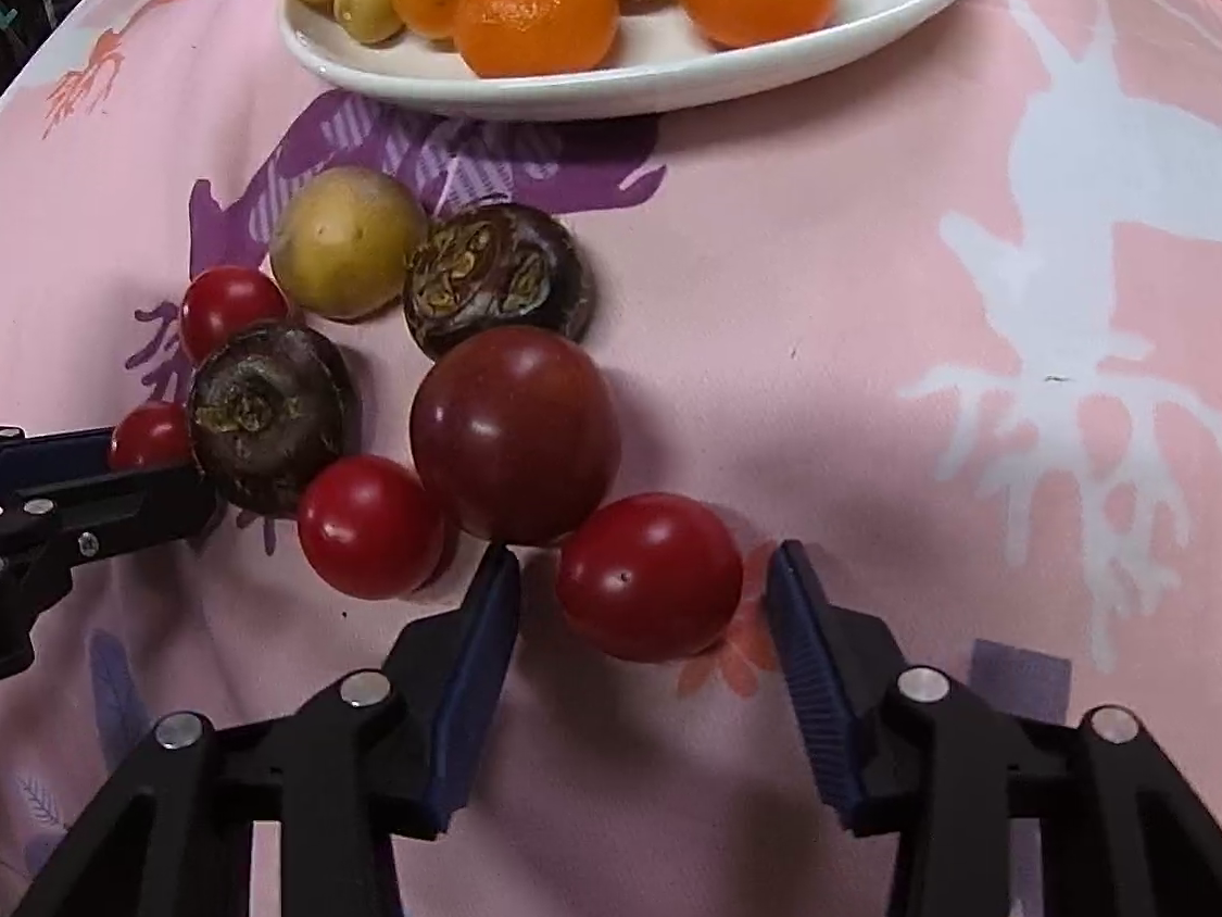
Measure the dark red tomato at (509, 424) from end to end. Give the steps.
Actual span ≈ 3.8 cm
Opposite edges: (446, 353), (590, 514)
Span in the image = √((590 − 446)² + (514 − 353)²) = 216 px
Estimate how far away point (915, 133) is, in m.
0.160
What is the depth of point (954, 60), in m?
0.169
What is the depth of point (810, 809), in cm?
10.4
